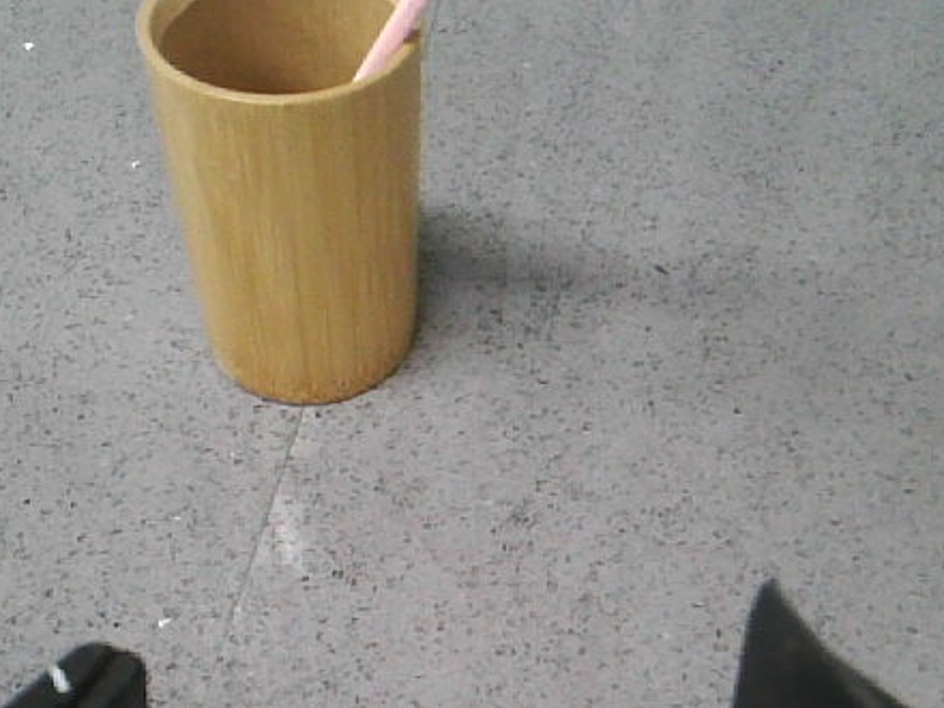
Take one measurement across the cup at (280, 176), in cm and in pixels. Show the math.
Real span: about 7.7 cm
Endpoints: (175, 201), (418, 145)
Span in pixels = sqrt((418 - 175)^2 + (201 - 145)^2) = 249 px
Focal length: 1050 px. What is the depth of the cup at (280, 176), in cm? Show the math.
Depth = focal length * real span / span in pixels = 1050 * 7.7 / 249 = 32.5 cm
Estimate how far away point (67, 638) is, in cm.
32.9
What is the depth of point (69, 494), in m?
0.362
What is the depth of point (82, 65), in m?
0.515
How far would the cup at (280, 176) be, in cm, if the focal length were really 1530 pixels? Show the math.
Depth = focal length * real span / span in pixels = 1530 * 7.7 / 249 = 47.3 cm
